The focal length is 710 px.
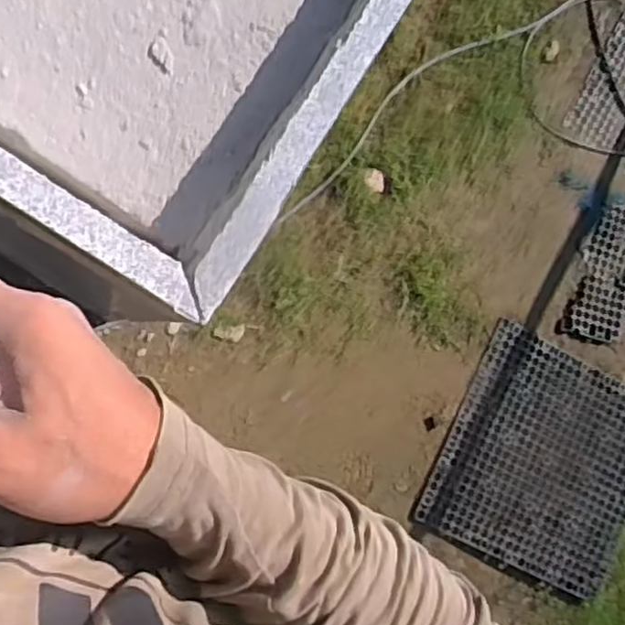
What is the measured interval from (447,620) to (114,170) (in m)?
0.287

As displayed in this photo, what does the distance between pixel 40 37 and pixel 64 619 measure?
0.283 metres

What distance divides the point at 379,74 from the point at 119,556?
4.374ft

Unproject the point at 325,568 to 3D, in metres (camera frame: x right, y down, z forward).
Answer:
(0.005, 0.116, 0.324)

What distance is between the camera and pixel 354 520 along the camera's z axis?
1.147 ft

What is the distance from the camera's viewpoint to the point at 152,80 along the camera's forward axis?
0.383 meters

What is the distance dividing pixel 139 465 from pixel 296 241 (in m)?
1.210

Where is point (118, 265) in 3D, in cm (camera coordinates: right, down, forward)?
(-9.2, -2.2, 33.2)

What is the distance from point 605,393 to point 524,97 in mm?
689

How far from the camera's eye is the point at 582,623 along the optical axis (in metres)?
1.657

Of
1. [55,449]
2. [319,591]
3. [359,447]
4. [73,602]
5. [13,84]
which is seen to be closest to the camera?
[55,449]

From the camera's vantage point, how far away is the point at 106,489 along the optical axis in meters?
0.261

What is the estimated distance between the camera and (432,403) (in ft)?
5.098

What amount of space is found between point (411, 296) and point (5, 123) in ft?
4.032

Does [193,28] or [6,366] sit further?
[193,28]

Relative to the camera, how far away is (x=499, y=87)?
1556 millimetres

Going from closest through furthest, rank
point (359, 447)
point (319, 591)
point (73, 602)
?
point (73, 602)
point (319, 591)
point (359, 447)

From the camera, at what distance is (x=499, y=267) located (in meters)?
1.570

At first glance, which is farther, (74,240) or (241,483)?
(74,240)

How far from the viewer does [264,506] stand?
30.1cm

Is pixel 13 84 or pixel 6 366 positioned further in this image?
pixel 13 84

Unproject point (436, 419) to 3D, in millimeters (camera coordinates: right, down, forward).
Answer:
(266, 231, 1559)

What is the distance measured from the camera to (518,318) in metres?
1.587
